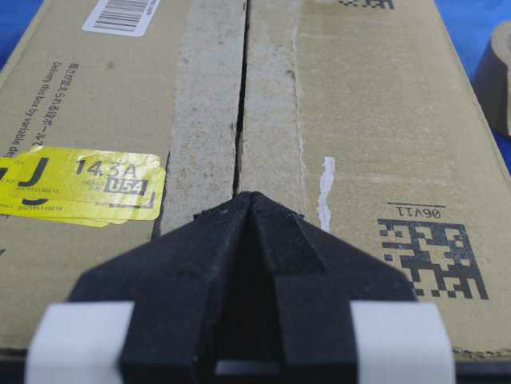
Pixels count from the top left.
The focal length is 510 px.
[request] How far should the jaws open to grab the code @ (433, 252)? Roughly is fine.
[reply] About 3 cm.
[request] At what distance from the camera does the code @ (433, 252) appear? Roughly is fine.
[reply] The code @ (433, 252) sits about 16 cm away.
